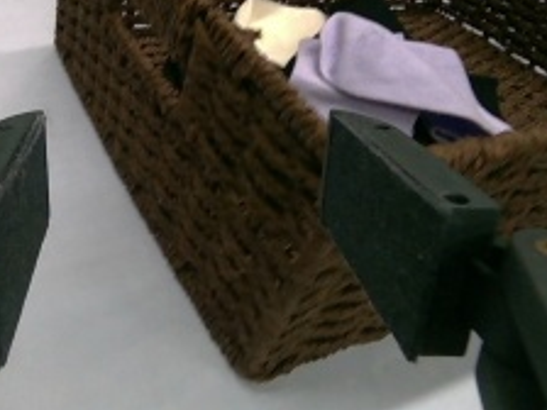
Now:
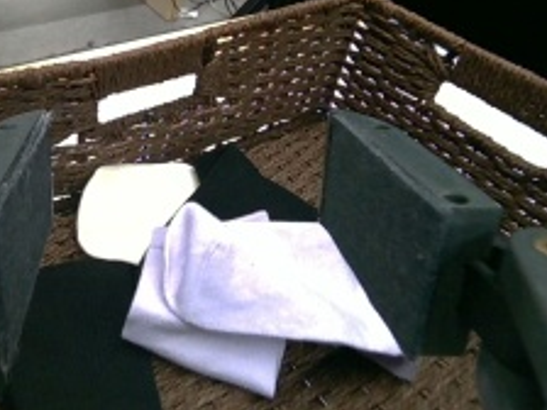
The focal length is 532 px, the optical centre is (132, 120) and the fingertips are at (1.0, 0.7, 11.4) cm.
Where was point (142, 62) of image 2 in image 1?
out of view
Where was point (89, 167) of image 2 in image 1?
out of view
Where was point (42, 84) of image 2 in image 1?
out of view
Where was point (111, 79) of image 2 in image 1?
out of view
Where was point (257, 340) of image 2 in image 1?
[396, 115]
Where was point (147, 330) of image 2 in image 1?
[307, 95]
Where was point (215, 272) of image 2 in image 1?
[369, 50]
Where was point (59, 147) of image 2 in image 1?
out of view
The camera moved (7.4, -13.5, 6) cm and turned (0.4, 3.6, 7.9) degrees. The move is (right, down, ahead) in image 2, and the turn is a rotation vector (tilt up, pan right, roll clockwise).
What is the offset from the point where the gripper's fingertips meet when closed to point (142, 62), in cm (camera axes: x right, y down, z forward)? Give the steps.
In image 1: out of view, so can't triangulate
Estimated depth ≈ 33.0 cm
Right of the camera = (x - centre x) · depth / focal length = (142 - 132) · 33.0 / 532 = 0.6 cm
Down from the camera = (y - centre y) · depth / focal length = (62 - 120) · 33.0 / 532 = -3.6 cm
From the fingertips = (right, down, depth) - fingertips = (0.6, -3.6, 33.0) - (1.0, 0.7, 11.4) = (-0.4, -4.3, 21.6) cm
Between the fingers? no
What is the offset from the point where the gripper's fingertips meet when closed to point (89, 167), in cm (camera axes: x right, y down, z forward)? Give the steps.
In image 1: out of view, so can't triangulate
Estimated depth ≈ 34.9 cm
Right of the camera = (x - centre x) · depth / focal length = (89 - 132) · 34.9 / 532 = -2.8 cm
Down from the camera = (y - centre y) · depth / focal length = (167 - 120) · 34.9 / 532 = 3.1 cm
From the fingertips = (right, down, depth) - fingertips = (-2.8, 3.1, 34.9) - (1.0, 0.7, 11.4) = (-3.8, 2.4, 23.5) cm
Between the fingers? no
